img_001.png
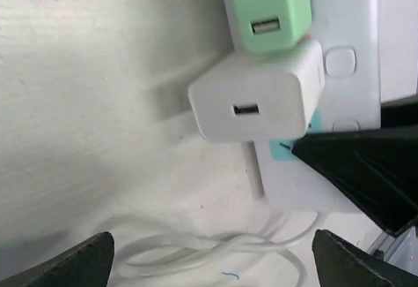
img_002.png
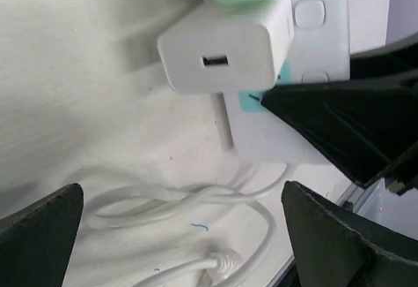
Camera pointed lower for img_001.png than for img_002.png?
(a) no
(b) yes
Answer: (a)
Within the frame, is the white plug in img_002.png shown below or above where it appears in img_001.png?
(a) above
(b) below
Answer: (a)
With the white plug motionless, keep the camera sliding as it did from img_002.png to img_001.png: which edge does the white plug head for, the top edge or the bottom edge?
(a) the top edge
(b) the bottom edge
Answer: (b)
